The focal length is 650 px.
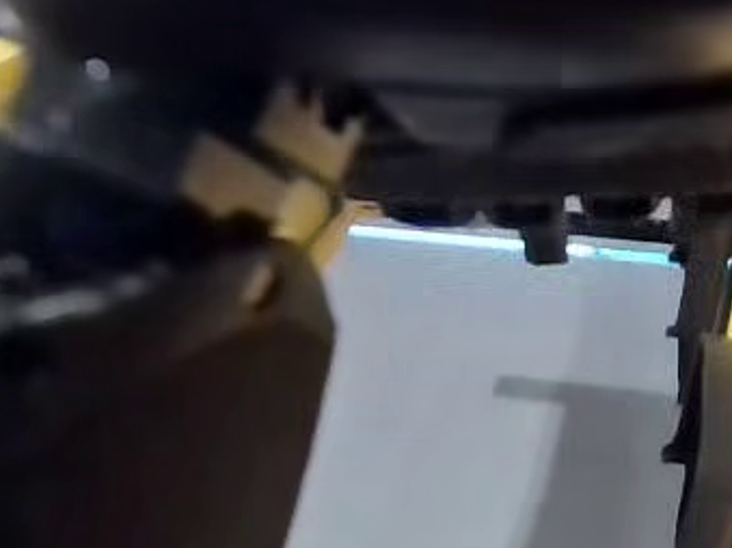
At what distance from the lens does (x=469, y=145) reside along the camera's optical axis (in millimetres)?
62

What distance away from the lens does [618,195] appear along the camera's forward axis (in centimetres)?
6.9

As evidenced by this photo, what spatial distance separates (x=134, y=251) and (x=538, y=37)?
1.35 inches

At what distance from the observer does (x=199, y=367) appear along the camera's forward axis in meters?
0.054

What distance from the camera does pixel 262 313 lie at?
0.195 feet

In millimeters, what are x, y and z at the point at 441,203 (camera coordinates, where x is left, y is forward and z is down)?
(-9, 78, -8)

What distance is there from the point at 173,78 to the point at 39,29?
10 millimetres

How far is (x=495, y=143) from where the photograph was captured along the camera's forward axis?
0.200 ft

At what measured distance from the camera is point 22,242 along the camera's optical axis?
0.053 metres

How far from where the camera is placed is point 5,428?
4.6cm

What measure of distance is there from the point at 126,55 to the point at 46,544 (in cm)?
3.6

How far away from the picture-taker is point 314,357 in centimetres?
6.6

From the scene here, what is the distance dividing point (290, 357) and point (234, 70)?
0.025m

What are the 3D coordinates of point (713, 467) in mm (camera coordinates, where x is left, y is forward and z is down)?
(-192, 327, 107)

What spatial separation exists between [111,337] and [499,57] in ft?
0.113

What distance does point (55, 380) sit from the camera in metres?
0.048

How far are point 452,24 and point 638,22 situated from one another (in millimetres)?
13

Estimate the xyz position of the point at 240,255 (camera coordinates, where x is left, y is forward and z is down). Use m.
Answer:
(0.010, 0.060, -0.001)
